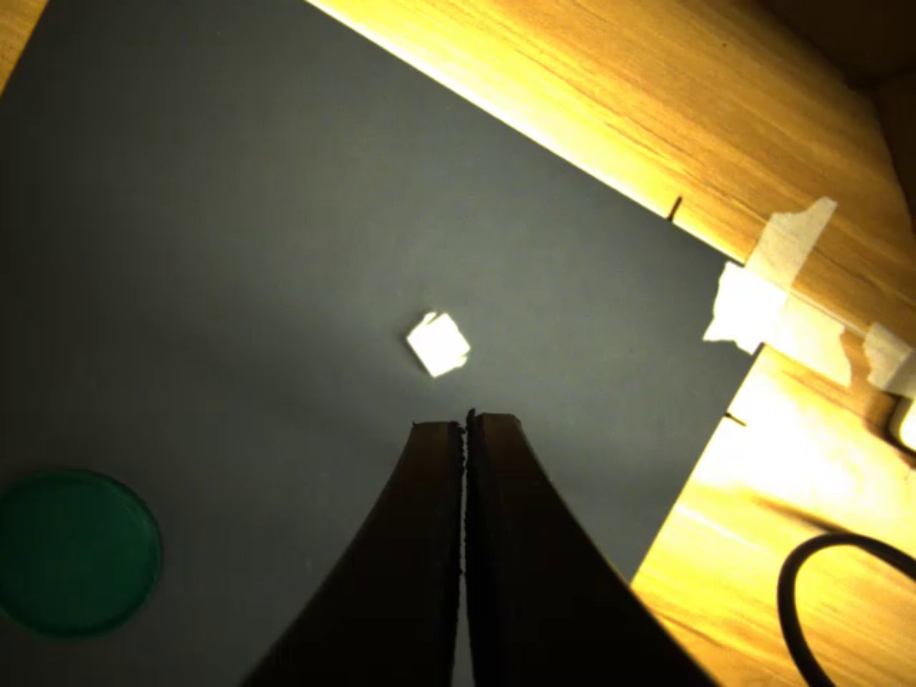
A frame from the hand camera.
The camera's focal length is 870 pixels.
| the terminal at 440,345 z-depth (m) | 0.381 |
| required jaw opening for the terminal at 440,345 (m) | 0.023 |
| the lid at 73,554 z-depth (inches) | 14.5 |
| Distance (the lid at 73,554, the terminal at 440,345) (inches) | 7.0 |
